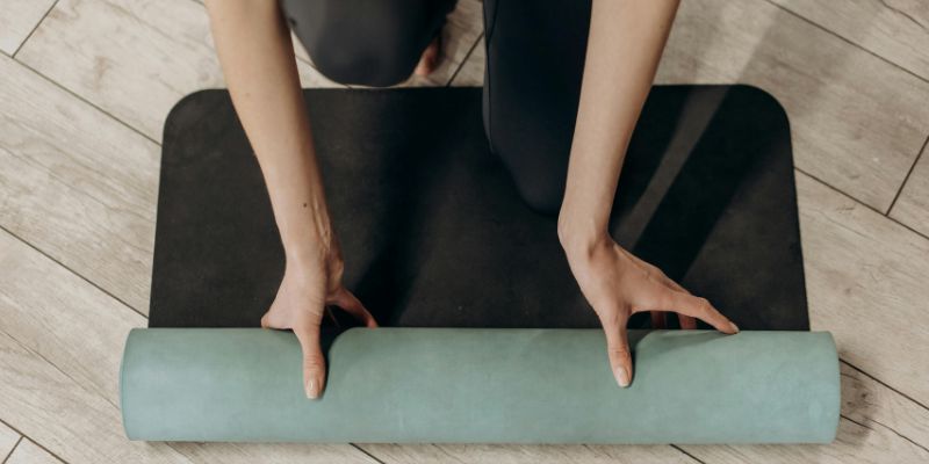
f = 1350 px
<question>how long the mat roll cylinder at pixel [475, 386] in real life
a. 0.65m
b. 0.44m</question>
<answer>a.</answer>
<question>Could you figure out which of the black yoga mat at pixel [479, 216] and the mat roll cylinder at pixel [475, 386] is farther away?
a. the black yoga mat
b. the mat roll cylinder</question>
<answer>a.</answer>
